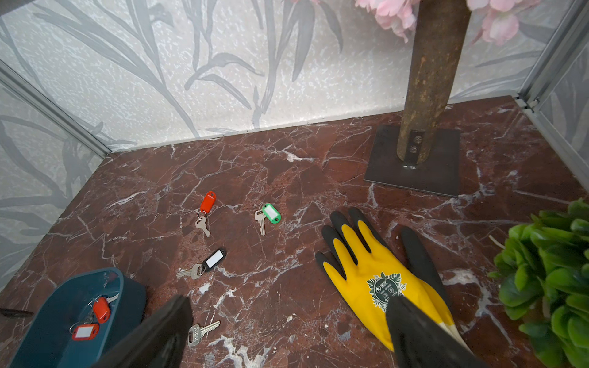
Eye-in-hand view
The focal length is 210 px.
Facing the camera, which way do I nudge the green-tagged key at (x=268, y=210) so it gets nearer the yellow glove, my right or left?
left
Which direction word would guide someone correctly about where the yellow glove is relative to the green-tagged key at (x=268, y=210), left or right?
right
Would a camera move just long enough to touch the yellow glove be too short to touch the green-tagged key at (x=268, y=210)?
yes
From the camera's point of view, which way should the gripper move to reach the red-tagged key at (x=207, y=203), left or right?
left
